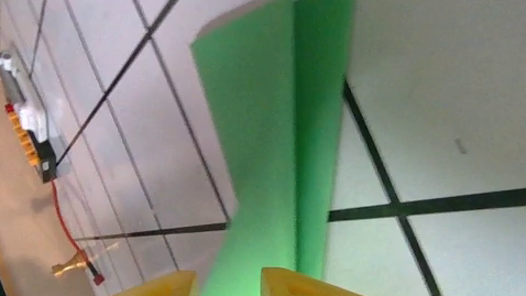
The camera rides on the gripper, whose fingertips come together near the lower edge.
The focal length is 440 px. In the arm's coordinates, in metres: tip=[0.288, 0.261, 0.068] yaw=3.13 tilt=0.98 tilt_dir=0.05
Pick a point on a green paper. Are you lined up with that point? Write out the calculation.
Green paper: at (271, 67)
Spot straight below the gripper: (393, 198)
Gap right in the picture: about -0.050 m
Gap up in the picture: about 0.022 m
Picture right, in the arm's axes = (cos(yaw), sin(yaw)) = (cos(3.13), sin(3.13)) = (-1.000, 0.012)
Picture up, in the arm's axes = (-sin(yaw), cos(yaw)) = (-0.012, -1.000)
Move = gap right * picture right + gap up * picture up = -0.050 * (-1.000, 0.012) + 0.022 * (-0.012, -1.000) = (0.050, -0.023) m
Goal = tip + move = (0.288, 0.261) + (0.050, -0.023) = (0.338, 0.238) m
Distance to move = sqrt(0.050^2 + (-0.023)^2) = 0.055 m
Lined up (within 0.02 m)? 0.055 >= 0.02, so no
